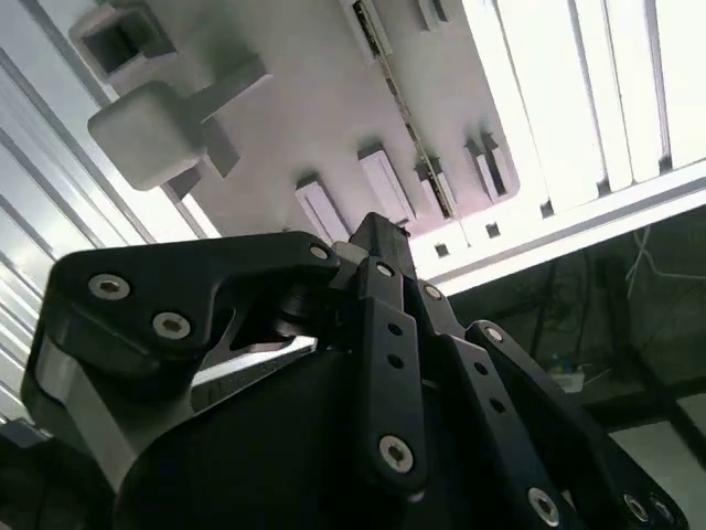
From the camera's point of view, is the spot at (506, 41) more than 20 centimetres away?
Yep
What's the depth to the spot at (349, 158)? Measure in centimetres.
About 28.8 centimetres
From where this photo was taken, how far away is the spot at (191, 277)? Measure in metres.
About 0.085 metres
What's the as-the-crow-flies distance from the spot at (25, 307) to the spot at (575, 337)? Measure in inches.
About 57.5 inches
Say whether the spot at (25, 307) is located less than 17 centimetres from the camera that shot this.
Nope
